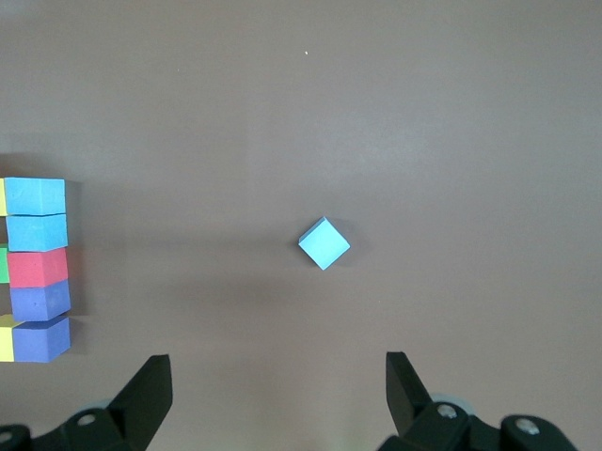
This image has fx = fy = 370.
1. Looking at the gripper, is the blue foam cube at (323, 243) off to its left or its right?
right
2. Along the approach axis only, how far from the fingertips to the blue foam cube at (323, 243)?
around 428 mm
